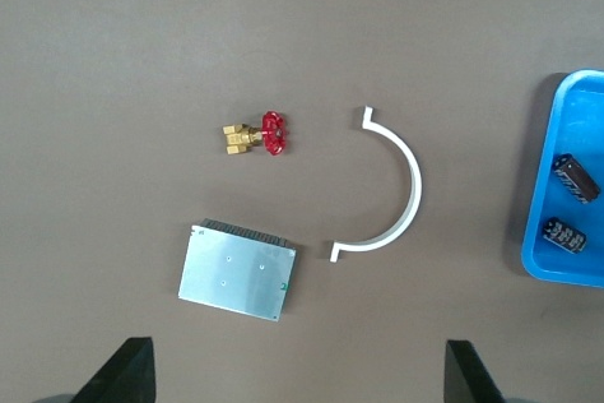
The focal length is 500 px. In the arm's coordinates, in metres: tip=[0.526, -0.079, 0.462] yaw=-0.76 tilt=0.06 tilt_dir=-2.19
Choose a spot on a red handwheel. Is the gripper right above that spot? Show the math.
Red handwheel: pixel (273, 126)
Going straight down, the gripper lands at: (319, 176)
Gap right in the picture ≈ -0.052 m
Gap up in the picture ≈ 0.065 m
Picture right, in the arm's axes = (cos(yaw), sin(yaw)) = (cos(-0.76), sin(-0.76)) = (0.725, -0.689)
Picture up, in the arm's axes = (-sin(yaw), cos(yaw)) = (0.689, 0.725)
Move = gap right × picture right + gap up × picture up = -0.052 × (0.725, -0.689) + 0.065 × (0.689, 0.725) = (0.007, 0.083) m
New position = tip + move = (0.526, -0.079) + (0.007, 0.083) = (0.533, 0.004) m
Length of the move = √(0.007² + 0.083²) = 0.083 m
Lined up (within 0.02 m)? 0.083 ≥ 0.02, so no
